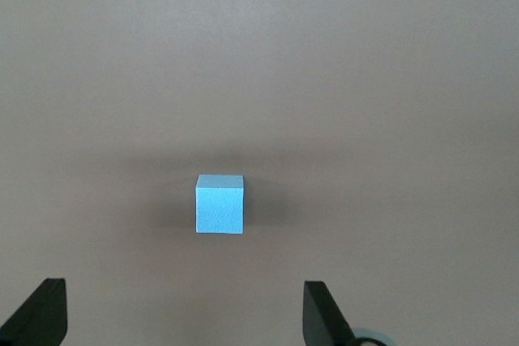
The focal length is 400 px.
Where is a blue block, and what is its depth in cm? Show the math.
Position in the image: (219, 193)
Endpoints: (220, 175), (220, 232)
Size in the image = 232 - 175 = 57 px
Real size: about 7.5 cm
Depth = focal length * real size / size in the image = 400 * 7.5 / 57 = 52.6 cm
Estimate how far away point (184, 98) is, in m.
0.543
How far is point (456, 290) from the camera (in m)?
0.583
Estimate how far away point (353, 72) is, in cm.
52.9
